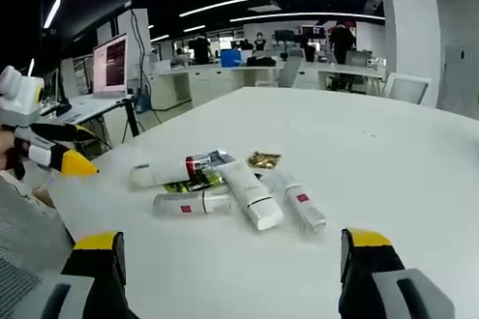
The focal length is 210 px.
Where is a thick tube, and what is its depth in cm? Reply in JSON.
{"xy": [249, 193], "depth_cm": 30.2}
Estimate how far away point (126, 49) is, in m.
0.611
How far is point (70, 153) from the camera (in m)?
0.196
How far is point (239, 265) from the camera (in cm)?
21.9
